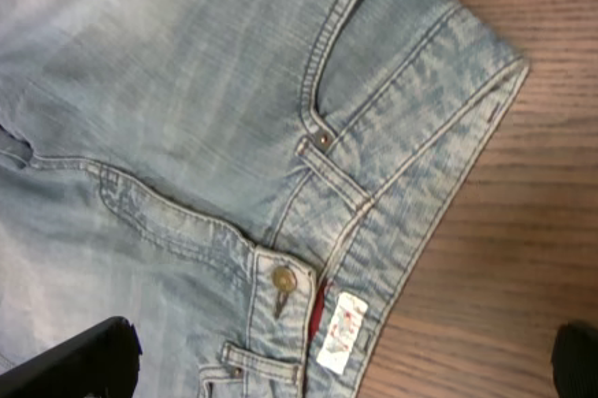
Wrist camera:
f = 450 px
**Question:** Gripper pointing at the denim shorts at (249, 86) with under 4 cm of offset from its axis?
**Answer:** no

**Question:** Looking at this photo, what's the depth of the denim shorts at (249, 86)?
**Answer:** Its depth is about 28.2 cm.

